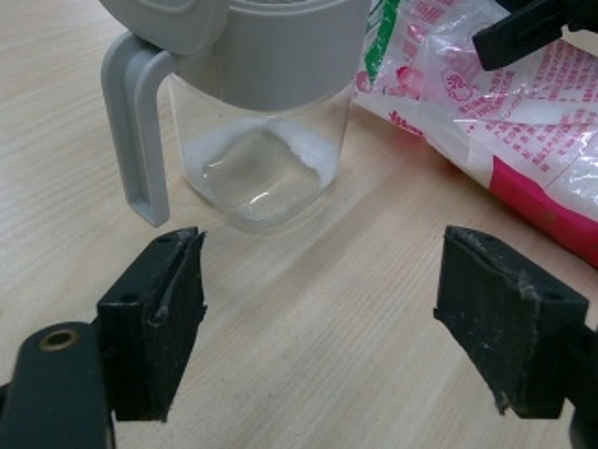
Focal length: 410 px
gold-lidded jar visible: No.
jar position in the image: (268, 122)
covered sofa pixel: Covered sofa not visible.
